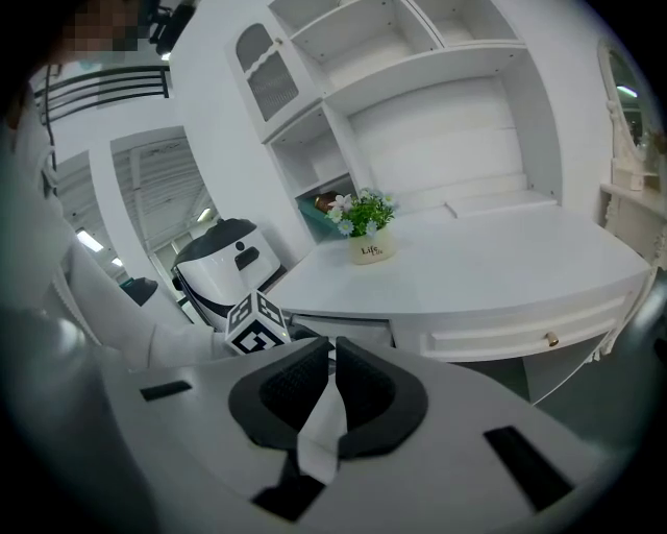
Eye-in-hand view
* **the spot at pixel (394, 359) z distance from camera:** 0.075 m.
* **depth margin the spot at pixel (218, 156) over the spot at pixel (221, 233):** 0.227 m.
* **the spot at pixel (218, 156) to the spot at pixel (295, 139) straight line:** 0.902 m.
